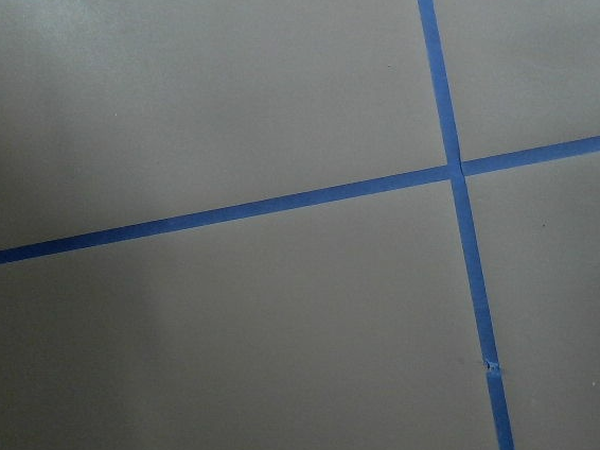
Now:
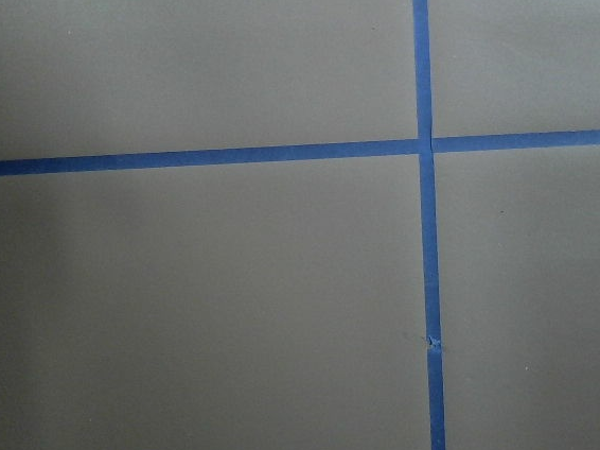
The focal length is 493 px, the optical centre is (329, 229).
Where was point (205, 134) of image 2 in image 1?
[244, 188]
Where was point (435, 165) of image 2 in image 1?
[468, 188]
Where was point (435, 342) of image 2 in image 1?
[492, 365]
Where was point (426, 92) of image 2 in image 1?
[450, 119]
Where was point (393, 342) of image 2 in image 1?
[450, 368]
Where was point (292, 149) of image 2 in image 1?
[326, 191]
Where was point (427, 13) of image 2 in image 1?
[440, 43]
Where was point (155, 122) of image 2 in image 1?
[198, 184]
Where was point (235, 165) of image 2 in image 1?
[275, 213]
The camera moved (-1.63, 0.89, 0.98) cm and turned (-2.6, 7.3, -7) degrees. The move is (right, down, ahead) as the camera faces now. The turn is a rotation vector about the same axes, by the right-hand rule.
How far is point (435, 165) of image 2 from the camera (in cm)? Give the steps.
In image 1: (468, 188)
Lens distortion: small
With the camera's turn undone = (468, 188) rotated by (2.6, -7.3, 7) degrees = (408, 180)
Parallax in x = 408 − 435 = -27 px
Pixels from centre = 408 − 329 = 79 px
Depth = (focal length × move right − pixels from centre × move ahead) / parallax = (493 × (-1.63) − 79 × 0.98) / (-27) = (-803.59 − 77.42) / (-27) = -881.01 / (-27) = 32.6 cm
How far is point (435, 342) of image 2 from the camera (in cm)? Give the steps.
In image 1: (492, 365)
Lens distortion: small
With the camera's turn undone = (492, 365) rotated by (2.6, -7.3, 7) degrees = (408, 352)
Parallax in x = 408 − 435 = -27 px
Pixels from centre = 408 − 329 = 79 px
Depth = (focal length × move right − pixels from centre × move ahead) / parallax = (493 × (-1.63) − 79 × 0.98) / (-27) = (-803.59 − 77.42) / (-27) = -881.01 / (-27) = 32.6 cm
